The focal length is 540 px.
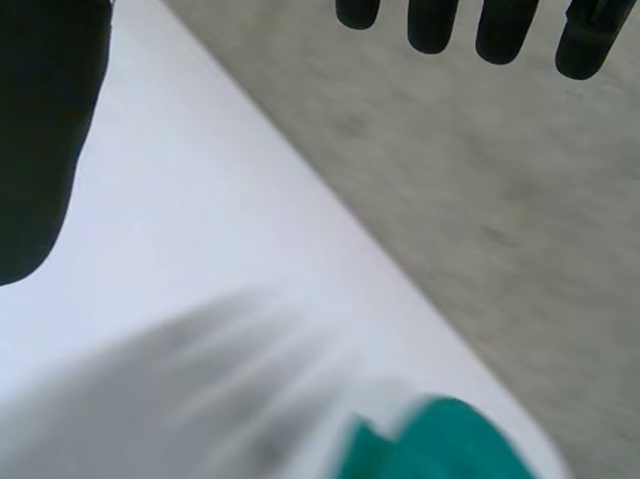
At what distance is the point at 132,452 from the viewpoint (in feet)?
0.69

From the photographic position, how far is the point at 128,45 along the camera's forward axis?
497 millimetres

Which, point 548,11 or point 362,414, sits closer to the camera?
point 362,414

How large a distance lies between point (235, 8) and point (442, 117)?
29.6 centimetres

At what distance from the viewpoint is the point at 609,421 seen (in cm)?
56.1

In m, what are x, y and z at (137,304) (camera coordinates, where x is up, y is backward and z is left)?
(-0.033, -0.269, 0.091)

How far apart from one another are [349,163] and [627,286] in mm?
327

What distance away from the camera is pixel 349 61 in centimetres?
62.1

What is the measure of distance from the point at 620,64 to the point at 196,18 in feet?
1.64

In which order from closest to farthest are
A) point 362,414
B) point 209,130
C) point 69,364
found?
point 69,364 → point 362,414 → point 209,130

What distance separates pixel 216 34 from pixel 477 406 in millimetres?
536

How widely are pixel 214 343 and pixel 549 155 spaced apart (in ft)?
1.39

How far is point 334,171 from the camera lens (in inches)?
25.42

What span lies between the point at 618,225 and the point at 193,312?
0.45m

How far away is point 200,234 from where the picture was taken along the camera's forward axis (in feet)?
1.17

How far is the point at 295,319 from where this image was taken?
1.204 ft

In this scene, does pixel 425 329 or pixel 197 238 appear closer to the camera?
pixel 197 238

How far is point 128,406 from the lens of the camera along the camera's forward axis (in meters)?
0.22

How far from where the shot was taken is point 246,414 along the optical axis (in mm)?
268

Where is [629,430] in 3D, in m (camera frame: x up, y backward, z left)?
(-0.203, -0.555, -0.328)

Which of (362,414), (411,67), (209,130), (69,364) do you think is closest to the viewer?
(69,364)

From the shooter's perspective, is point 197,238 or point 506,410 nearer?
point 197,238

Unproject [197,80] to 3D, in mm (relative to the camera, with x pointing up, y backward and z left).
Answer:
(169, -571, 130)
